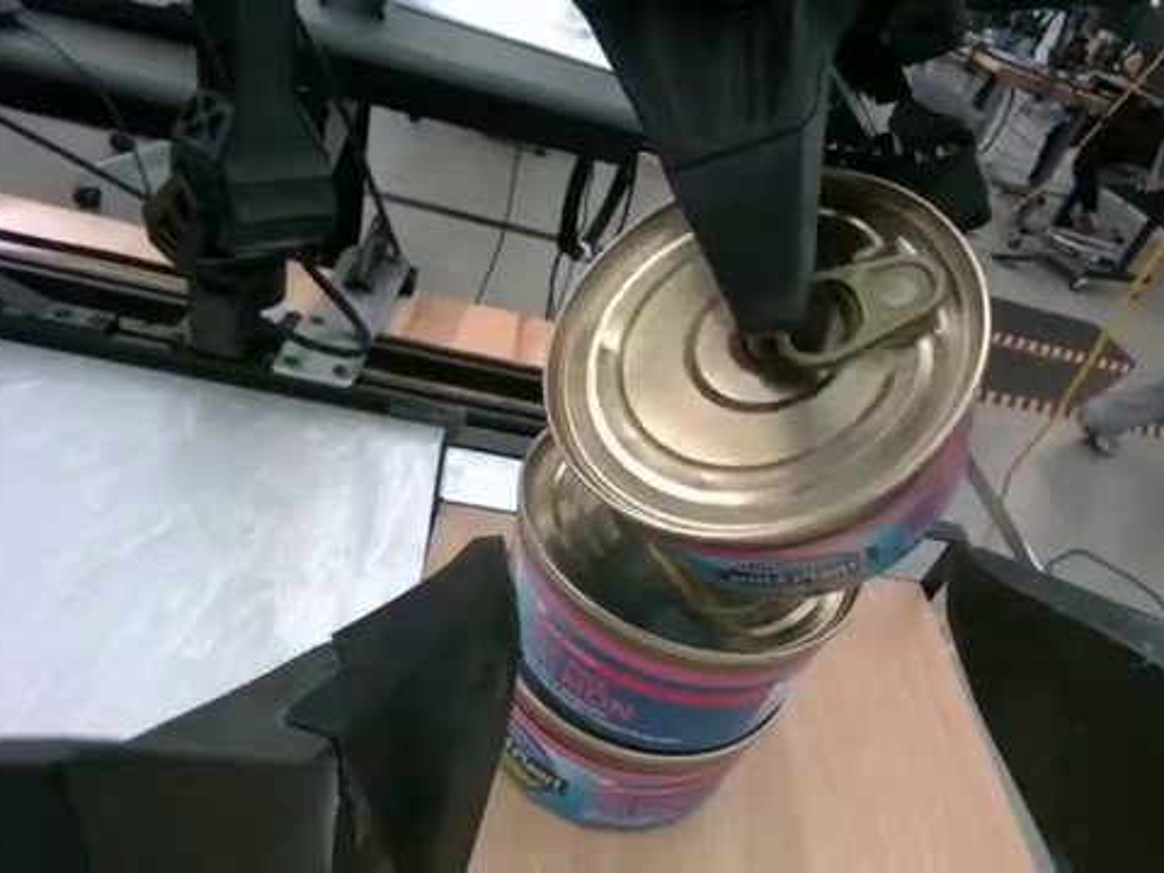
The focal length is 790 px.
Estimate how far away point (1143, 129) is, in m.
4.42
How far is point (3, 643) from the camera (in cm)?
34.6
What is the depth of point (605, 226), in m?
1.40
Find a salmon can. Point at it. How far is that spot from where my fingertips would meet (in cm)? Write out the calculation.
Where the fingertips would meet: at (751, 575), depth ≈ 10.9 cm
Salmon can: at (772, 457), depth ≈ 13.6 cm
Ahead = object depth − fingertip depth = 13.6 − 10.9 = 2.7 cm
Right of the fingertips ≈ 0.6 cm
Down from the fingertips ≈ -1.6 cm
Straight-line distance = √(ahead² + right² + down²) = √(2.7² + 0.6² + (-1.6)²) = 3.2 cm
